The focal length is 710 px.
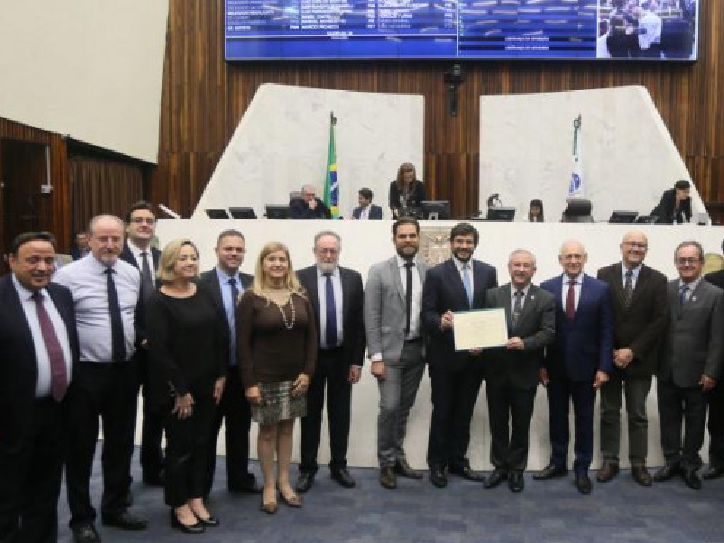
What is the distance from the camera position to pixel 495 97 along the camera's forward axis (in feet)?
37.9

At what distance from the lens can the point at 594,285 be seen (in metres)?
4.12

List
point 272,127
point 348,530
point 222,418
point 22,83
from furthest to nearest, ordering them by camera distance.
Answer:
point 272,127 → point 22,83 → point 222,418 → point 348,530

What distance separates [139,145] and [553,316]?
9.50 m

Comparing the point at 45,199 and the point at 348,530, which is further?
the point at 45,199

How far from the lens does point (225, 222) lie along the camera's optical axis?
22.7 feet

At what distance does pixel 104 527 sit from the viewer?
147 inches

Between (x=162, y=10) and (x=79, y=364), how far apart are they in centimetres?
1049

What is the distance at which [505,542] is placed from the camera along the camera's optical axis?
3364 mm

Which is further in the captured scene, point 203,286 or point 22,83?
point 22,83

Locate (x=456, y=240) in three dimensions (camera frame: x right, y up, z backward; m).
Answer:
(0.58, 0.19, -4.28)

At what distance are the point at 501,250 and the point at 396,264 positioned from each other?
1869mm

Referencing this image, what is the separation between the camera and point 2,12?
8895mm

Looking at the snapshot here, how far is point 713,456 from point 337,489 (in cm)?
234

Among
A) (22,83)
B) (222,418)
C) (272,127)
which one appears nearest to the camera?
(222,418)

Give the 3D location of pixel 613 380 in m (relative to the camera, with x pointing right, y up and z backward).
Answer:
(1.56, -0.67, -4.21)

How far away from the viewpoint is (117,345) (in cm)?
349

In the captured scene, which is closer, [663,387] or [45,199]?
[663,387]

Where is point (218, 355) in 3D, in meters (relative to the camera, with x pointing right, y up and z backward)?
(-0.72, -0.43, -3.71)

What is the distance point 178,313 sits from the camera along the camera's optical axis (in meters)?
3.54

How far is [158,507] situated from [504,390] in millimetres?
2051

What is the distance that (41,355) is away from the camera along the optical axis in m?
3.00

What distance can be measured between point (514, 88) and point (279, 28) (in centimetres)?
403
